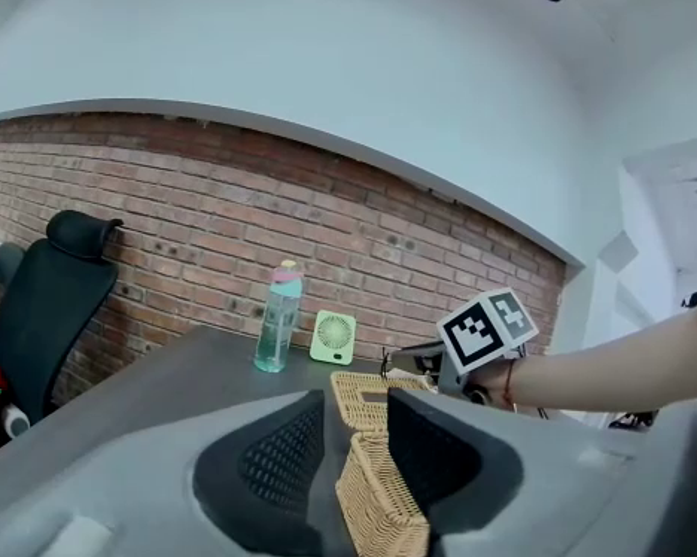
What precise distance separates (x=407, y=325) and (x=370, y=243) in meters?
0.340

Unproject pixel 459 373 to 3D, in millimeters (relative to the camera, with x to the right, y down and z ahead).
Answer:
(117, 101, 212)

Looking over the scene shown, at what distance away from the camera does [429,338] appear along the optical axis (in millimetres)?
846

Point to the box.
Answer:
(380, 511)

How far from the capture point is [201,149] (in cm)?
66.2

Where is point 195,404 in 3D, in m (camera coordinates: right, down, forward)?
(-0.261, 0.212, 0.314)

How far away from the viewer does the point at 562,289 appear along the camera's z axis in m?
1.025

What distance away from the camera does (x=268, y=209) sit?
28.29 inches

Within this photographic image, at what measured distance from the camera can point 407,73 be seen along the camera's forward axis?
646 millimetres

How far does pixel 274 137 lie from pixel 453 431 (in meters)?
0.899

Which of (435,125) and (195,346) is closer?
(195,346)

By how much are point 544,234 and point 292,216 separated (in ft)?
3.512

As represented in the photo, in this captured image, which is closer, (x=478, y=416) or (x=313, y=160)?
(x=478, y=416)

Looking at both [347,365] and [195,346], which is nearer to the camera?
[195,346]

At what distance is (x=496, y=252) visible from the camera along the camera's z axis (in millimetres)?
902

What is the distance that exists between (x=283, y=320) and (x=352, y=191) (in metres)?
0.505

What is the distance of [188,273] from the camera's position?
26.49 inches

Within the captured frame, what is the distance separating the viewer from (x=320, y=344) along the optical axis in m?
0.690
